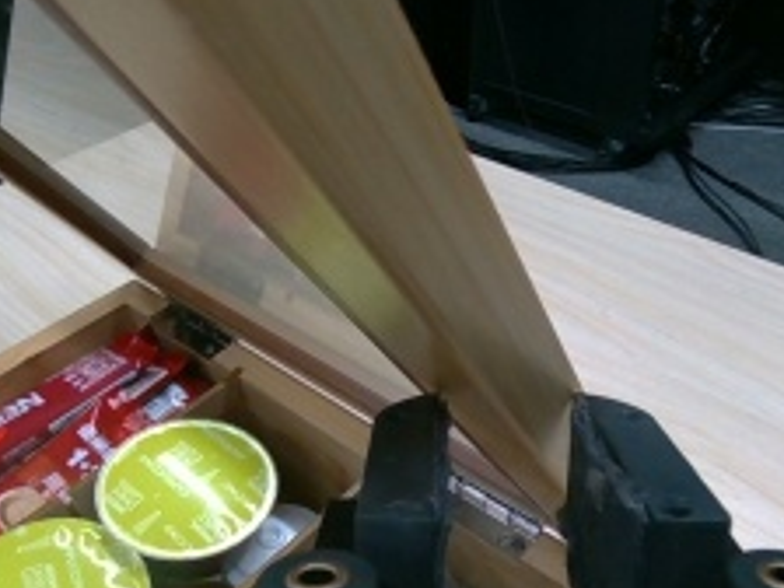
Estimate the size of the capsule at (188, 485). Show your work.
Actual size ≈ 5.0 cm
Opposite edges: (142, 554), (231, 424)
Size in pixels = √((231 - 142)² + (554 - 424)²) = 158 px
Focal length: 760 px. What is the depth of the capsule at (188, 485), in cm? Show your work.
Distance = focal length · actual size / size in pixels = 760 · 5.0 / 158 = 24.1 cm
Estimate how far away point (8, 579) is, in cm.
20.9
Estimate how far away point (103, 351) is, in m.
0.276
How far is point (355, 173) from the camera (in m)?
0.069
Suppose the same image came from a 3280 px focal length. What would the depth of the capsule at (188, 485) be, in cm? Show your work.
Distance = focal length · actual size / size in pixels = 3280 · 5.0 / 158 = 103.8 cm
